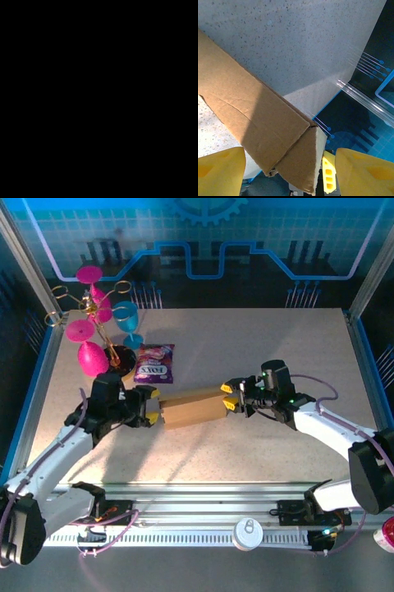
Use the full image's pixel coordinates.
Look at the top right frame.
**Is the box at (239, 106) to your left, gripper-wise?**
Yes

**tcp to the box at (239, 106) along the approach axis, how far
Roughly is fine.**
About 0.03 metres

